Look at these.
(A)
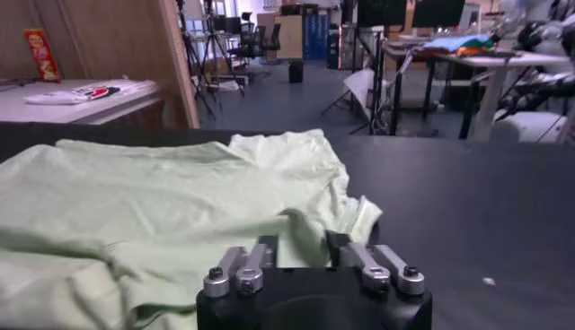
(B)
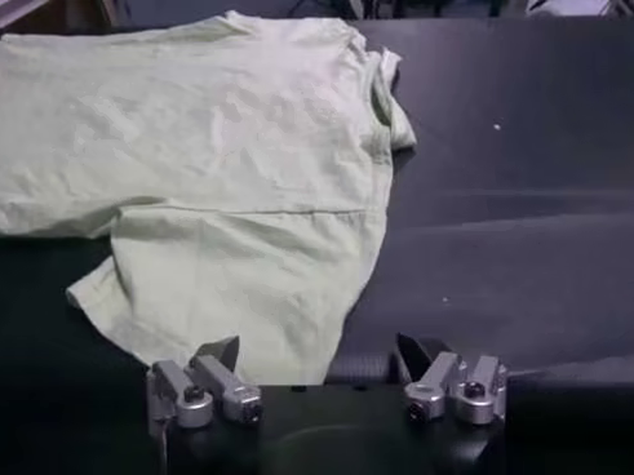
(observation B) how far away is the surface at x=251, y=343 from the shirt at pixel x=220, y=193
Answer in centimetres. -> Roughly 13.5 cm in a straight line.
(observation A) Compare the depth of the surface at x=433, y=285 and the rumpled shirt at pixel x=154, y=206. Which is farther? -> The farther one is the rumpled shirt at pixel x=154, y=206.
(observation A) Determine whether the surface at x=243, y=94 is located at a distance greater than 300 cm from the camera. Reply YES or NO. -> YES
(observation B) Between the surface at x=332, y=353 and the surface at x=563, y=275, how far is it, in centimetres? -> About 15.6 cm apart.
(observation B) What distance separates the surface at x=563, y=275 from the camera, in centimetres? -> Close to 27.1 cm.
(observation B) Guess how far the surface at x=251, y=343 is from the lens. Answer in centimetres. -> Looks like 23.8 cm.
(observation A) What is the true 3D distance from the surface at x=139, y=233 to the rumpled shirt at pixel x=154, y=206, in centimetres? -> Looks like 4.5 cm.
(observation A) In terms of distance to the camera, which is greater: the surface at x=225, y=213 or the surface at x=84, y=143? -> The more distant is the surface at x=84, y=143.
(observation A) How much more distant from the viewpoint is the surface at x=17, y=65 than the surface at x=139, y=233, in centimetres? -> Around 137.5 cm deeper.
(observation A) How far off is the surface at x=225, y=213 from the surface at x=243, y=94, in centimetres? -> About 436.5 cm, straight-line.
